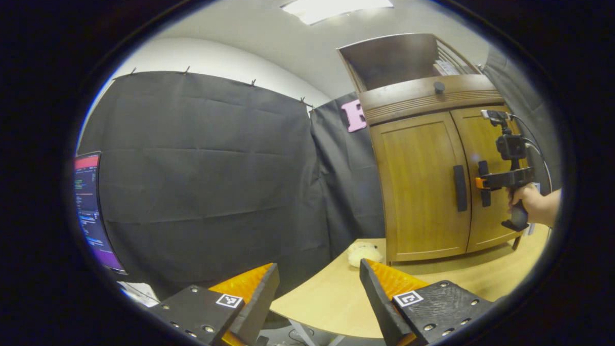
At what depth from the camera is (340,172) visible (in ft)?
5.02

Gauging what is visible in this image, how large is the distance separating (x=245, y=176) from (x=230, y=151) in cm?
22.3

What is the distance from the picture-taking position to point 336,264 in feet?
2.43

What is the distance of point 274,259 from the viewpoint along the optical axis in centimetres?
102.5

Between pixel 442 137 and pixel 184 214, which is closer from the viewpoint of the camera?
pixel 442 137

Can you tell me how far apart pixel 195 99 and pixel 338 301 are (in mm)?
1566

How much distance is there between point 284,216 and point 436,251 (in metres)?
1.04

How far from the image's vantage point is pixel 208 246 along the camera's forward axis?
0.77 metres

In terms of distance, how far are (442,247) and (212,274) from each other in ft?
3.91

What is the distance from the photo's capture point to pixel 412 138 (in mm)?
440

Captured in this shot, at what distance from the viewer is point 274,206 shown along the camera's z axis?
3.819 feet

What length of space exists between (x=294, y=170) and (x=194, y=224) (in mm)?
929

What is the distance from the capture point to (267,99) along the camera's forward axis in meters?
1.41

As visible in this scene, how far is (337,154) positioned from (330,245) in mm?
1017

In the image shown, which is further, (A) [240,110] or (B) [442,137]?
(A) [240,110]

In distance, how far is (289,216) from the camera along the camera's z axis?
1.22 m

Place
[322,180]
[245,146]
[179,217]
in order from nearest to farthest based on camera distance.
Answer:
[179,217], [245,146], [322,180]

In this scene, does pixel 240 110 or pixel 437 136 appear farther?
pixel 240 110

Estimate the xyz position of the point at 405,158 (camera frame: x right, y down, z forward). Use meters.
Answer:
(0.314, -0.056, 0.455)

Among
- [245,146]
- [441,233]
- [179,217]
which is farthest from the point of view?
[245,146]

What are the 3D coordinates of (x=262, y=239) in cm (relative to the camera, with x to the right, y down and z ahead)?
(-31.8, 51.9, 102.3)

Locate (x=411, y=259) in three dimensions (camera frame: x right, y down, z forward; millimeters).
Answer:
(368, 346, 413)

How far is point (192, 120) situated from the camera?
85.7 cm
